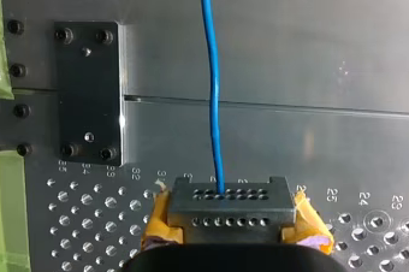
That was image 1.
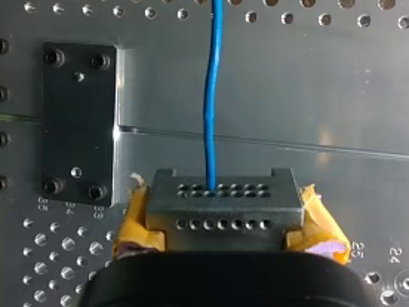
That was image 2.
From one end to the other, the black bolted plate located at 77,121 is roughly 10 cm.
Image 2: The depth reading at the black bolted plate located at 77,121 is 28 cm.
